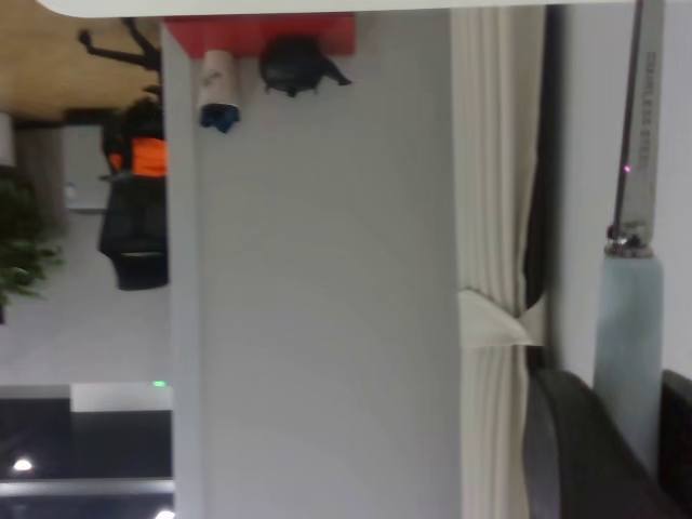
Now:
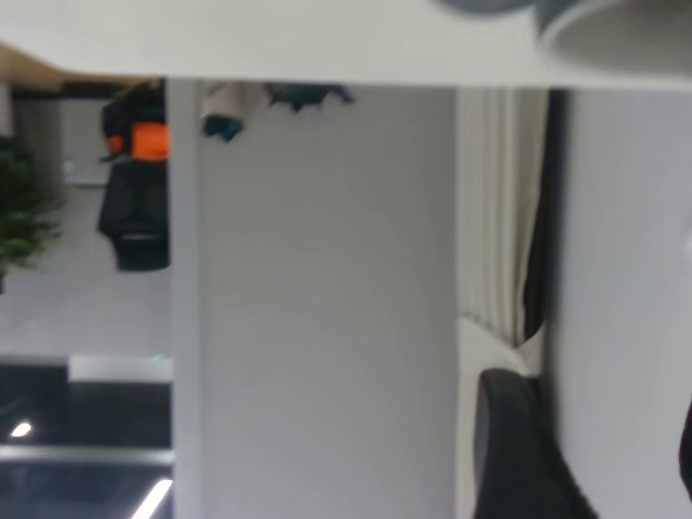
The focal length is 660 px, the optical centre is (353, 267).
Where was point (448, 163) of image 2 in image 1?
[442, 141]
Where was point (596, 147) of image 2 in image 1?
[588, 99]
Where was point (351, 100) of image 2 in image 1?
[347, 81]
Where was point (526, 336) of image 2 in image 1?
[527, 305]
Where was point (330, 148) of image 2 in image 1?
[324, 133]
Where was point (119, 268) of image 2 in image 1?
[119, 288]
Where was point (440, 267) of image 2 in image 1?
[440, 246]
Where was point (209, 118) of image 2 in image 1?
[205, 108]
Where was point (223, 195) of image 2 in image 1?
[219, 186]
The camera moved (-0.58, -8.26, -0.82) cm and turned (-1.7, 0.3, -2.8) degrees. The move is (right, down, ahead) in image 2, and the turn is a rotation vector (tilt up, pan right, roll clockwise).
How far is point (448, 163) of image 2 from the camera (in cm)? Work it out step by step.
Match in image 1: (442, 141)
Lens distortion: small
Corrected for the turn = (442, 141) rotated by (1.7, -0.3, 2.8) degrees = (446, 125)
Disparity in y = 125 - 163 = -38 px
Pixels from centre = 125 - 267 = -142 px
Depth = (focal length * move down - pixels from centre * move ahead) / disparity = (660 * (-8.26) - (-142) * (-0.82)) / (-38) = (-5451.6 - 116.44) / (-38) = -5568.04 / (-38) = 146.5 cm
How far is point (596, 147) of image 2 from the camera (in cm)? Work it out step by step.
Match in image 1: (588, 99)
Lens distortion: small
Corrected for the turn = (588, 99) rotated by (1.7, -0.3, 2.8) degrees = (594, 90)
Disparity in y = 90 - 147 = -57 px
Pixels from centre = 90 - 267 = -177 px
Depth = (focal length * move down - pixels from centre * move ahead) / disparity = (660 * (-8.26) - (-177) * (-0.82)) / (-57) = (-5451.6 - 145.14) / (-57) = -5596.74 / (-57) = 98.2 cm
